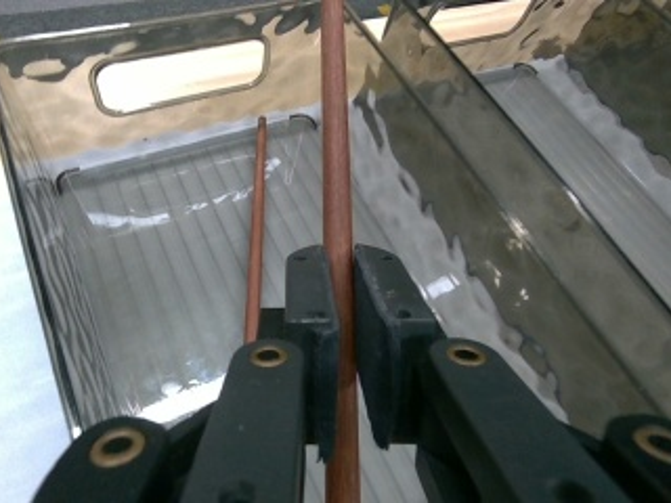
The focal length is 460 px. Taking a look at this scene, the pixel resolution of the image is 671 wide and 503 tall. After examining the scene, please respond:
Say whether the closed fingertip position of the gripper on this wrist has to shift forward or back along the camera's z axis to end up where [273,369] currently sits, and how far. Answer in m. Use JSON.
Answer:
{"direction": "back", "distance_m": 0.047}

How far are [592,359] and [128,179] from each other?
0.718 feet

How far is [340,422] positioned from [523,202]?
14.5 centimetres

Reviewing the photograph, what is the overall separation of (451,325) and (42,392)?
7.03 inches

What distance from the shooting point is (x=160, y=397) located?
0.595 ft

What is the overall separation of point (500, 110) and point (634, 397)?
119mm

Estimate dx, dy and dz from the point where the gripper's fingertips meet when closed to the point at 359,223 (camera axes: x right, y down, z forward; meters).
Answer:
(0.011, -0.023, 0.133)

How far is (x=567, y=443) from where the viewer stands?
53 mm

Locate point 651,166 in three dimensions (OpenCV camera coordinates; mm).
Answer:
(200, -54, 303)

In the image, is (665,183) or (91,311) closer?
(91,311)

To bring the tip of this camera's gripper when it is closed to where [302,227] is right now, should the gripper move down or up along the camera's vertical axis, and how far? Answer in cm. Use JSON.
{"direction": "up", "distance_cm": 2.0}

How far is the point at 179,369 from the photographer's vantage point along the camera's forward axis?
18.8 centimetres

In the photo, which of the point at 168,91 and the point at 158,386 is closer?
the point at 158,386

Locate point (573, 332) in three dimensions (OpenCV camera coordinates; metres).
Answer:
(0.080, 0.027, 0.160)

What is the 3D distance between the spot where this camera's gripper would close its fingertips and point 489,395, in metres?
0.057

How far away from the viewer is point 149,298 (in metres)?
0.201

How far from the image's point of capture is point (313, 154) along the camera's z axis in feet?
0.871

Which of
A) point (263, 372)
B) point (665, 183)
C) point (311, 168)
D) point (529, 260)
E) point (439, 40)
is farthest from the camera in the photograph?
point (665, 183)

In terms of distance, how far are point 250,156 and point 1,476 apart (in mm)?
184

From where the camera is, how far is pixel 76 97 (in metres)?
0.198

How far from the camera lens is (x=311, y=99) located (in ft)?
0.884

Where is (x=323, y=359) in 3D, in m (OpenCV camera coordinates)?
(-0.002, 0.018, 0.077)

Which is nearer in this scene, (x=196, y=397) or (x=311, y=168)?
(x=196, y=397)

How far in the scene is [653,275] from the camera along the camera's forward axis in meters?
0.273

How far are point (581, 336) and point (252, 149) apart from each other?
185 mm

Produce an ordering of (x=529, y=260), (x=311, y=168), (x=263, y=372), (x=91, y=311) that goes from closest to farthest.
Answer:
(x=263, y=372)
(x=529, y=260)
(x=91, y=311)
(x=311, y=168)

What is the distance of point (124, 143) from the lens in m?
0.230
